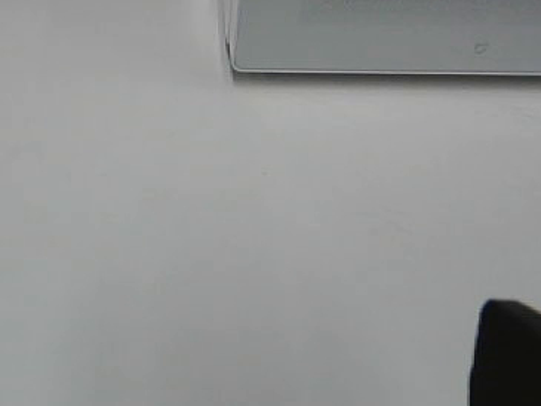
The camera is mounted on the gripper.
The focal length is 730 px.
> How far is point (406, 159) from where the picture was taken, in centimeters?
51.0 centimeters
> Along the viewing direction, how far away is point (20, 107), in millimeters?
507 millimeters
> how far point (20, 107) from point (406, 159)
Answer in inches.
10.8 inches
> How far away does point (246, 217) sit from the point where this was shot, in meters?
0.466 meters
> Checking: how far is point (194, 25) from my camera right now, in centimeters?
58.1 centimeters
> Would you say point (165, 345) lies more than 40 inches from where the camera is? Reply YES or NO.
NO
